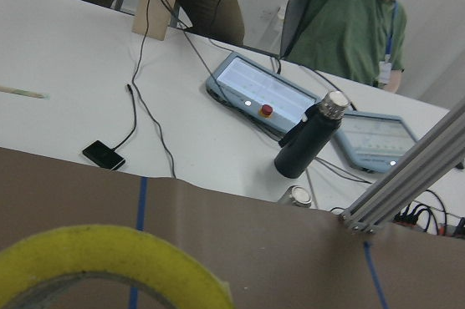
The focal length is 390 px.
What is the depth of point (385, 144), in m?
1.081
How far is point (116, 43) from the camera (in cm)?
102.0
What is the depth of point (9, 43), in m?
0.884
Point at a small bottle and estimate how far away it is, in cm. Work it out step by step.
Position in the image: (308, 137)
Edge pixels: (279, 171), (342, 94)
Apparent size = sqrt((342 - 279)^2 + (171 - 94)^2) = 99 px
Real size: about 22.2 cm
Depth = focal length * real size / apparent size = 390 * 22.2 / 99 = 87.5 cm
